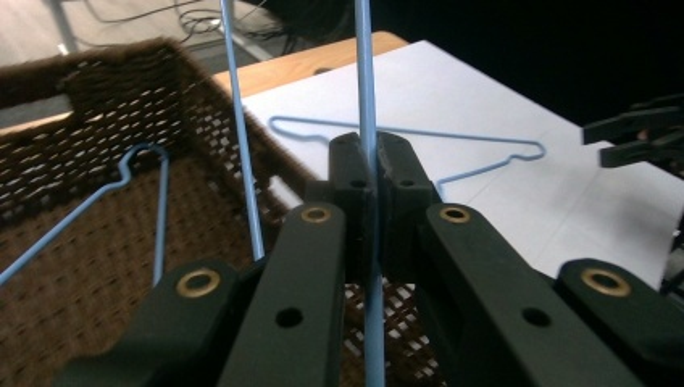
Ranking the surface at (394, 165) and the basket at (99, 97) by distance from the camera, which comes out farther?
basket at (99, 97)
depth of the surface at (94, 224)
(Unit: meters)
0.295
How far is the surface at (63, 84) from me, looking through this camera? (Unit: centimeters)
26.3
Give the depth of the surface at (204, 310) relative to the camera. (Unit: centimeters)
5.7
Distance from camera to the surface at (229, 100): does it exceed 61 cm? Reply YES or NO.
NO.
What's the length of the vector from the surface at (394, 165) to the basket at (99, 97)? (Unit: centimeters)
29.8
